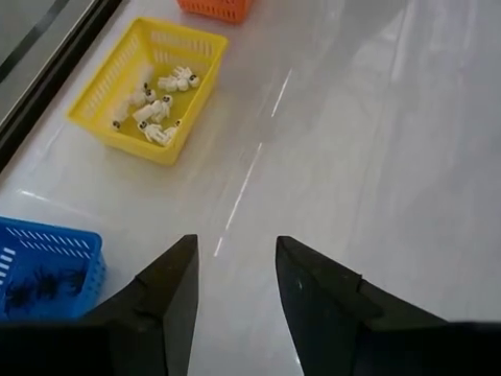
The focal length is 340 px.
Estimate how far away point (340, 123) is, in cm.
36.5
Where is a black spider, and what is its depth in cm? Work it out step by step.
Position in the image: (48, 282)
Edges: (46, 273), (49, 299)
Span in the image = sqrt((49 - 46)^2 + (299 - 273)^2) = 26 px
Real span ≈ 2.4 cm
Depth = focal length * real span / span in the image = 340 * 2.4 / 26 = 31.4 cm
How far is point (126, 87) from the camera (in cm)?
38.7
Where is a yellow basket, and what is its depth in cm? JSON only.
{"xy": [164, 45], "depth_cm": 38.9}
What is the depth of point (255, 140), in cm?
36.4
